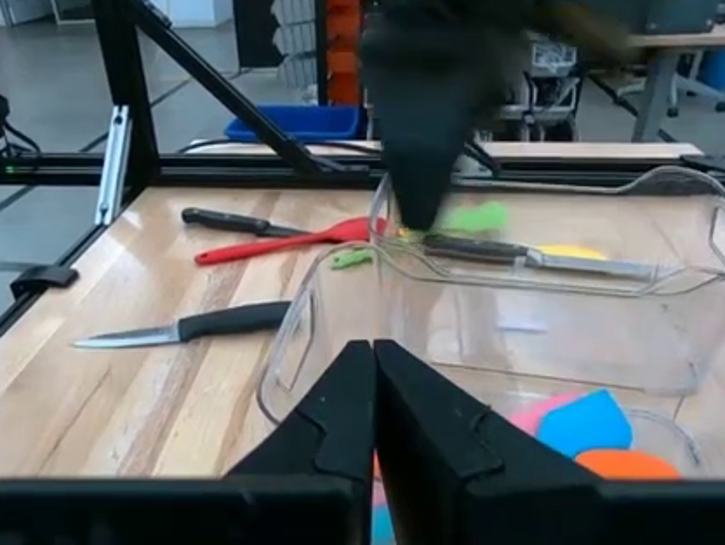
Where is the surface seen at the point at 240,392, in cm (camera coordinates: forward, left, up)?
(40.3, 9.0, -8.8)

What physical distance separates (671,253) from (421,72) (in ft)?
1.520

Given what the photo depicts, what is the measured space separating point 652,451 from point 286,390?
24.1cm

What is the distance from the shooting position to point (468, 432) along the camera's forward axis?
0.068m

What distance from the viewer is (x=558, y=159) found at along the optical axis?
29.26 inches

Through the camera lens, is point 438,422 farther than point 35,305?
No

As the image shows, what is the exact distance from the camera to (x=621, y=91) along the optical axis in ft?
12.051

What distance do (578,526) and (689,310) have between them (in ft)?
1.710

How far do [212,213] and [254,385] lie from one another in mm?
281

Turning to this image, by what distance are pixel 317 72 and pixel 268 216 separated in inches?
85.32

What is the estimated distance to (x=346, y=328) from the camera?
0.467 m

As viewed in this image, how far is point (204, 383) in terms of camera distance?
41.0 centimetres

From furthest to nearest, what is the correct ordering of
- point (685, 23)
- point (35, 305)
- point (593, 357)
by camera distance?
point (685, 23)
point (35, 305)
point (593, 357)

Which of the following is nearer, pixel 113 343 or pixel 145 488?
pixel 145 488

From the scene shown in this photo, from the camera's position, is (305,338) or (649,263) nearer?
(305,338)

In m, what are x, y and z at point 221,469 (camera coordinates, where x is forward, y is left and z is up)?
(0.344, 0.089, -0.123)

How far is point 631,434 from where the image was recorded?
0.350 meters

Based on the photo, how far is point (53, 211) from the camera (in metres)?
2.666

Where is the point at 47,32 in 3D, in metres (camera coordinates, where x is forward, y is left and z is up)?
(4.963, 2.990, 2.279)

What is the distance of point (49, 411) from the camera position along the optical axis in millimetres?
384

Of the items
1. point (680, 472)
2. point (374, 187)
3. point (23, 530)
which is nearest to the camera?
point (23, 530)

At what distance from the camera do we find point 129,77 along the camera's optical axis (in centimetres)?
65.6

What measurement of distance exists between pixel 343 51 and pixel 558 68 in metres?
0.952
